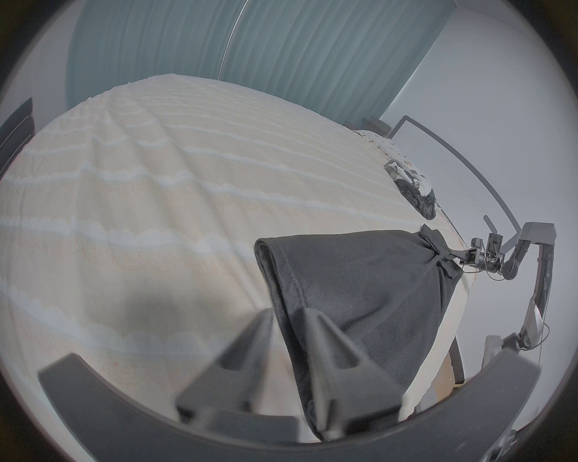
(1) What's the depth of the surface at (x=210, y=179) in this frame? (in mm) A rough figure will do. Format: JSON
Solution: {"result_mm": 166}
(2) What's the depth of the surface at (x=326, y=164) in this frame? (in mm) A rough figure will do. Format: JSON
Solution: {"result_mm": 341}
(3) What's the depth of the surface at (x=232, y=154) in this frame? (in mm) A rough figure will do. Format: JSON
Solution: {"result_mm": 214}
(4) What's the depth of the surface at (x=253, y=167) in this frame? (in mm) A rough figure will do. Format: JSON
Solution: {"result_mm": 215}
(5) What's the depth of the surface at (x=343, y=112) in this frame? (in mm) A rough figure will do. Format: JSON
Solution: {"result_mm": 1345}
